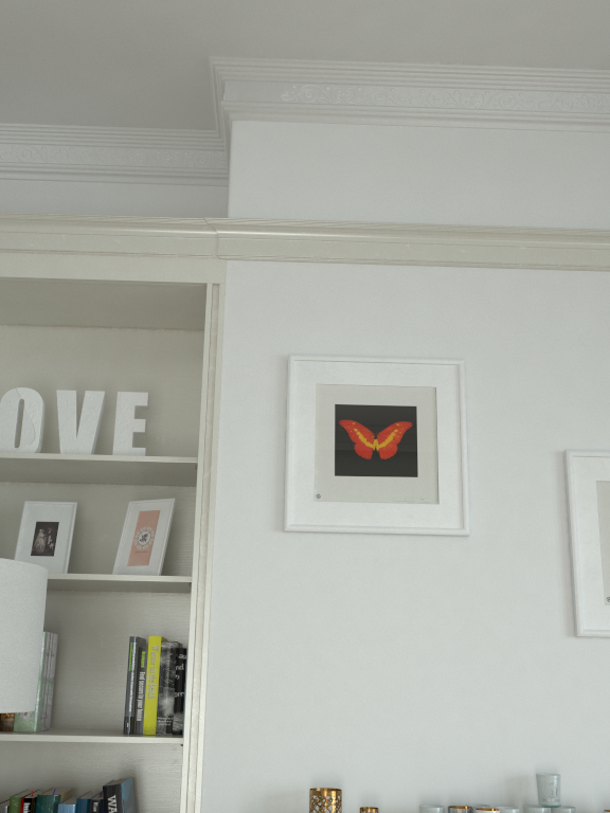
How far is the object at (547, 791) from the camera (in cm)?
228.3
